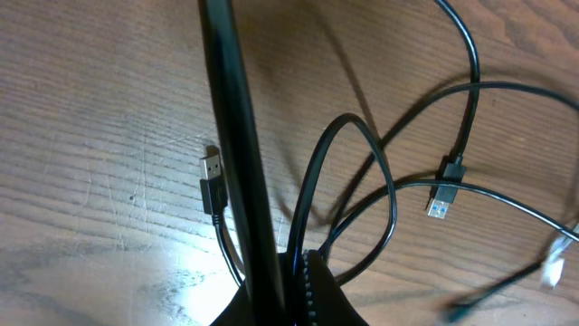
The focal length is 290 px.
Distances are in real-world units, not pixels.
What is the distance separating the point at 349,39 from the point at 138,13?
4.45 inches

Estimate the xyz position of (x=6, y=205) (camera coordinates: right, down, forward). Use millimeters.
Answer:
(-158, 23, 161)

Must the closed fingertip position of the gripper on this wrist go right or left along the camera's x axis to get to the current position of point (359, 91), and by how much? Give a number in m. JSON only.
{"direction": "right", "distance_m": 0.042}

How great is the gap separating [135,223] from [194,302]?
0.224 ft

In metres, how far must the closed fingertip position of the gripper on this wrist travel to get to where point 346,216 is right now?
0.111

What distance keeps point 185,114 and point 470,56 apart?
0.583ft

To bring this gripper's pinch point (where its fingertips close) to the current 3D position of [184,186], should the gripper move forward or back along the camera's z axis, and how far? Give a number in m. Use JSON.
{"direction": "forward", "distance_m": 0.080}

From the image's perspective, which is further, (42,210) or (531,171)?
(531,171)

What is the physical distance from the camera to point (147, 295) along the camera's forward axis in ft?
0.624

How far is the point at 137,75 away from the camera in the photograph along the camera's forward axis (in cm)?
15.5

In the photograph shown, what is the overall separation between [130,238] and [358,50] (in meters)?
0.177

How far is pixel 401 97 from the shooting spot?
0.601 feet

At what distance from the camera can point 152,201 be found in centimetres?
17.4

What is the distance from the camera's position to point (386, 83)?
179mm

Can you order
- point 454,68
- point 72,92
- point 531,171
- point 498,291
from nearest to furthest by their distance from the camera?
1. point 72,92
2. point 454,68
3. point 531,171
4. point 498,291

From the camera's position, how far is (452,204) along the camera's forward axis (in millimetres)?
212

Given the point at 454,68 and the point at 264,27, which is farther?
the point at 454,68

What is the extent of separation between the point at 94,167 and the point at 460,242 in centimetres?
25.3

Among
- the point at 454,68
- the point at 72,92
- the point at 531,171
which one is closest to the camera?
the point at 72,92

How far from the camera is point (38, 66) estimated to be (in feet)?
0.480

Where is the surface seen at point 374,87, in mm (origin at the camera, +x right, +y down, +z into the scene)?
(50, -46, 179)

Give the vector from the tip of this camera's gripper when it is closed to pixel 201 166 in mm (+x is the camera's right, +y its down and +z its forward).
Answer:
(-52, -32, 77)

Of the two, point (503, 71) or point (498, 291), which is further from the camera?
point (498, 291)

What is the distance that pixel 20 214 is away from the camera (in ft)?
0.536

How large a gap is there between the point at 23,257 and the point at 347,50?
224mm

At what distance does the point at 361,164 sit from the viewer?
7.51 inches

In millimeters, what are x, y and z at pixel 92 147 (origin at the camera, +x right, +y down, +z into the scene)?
(-110, -9, 160)
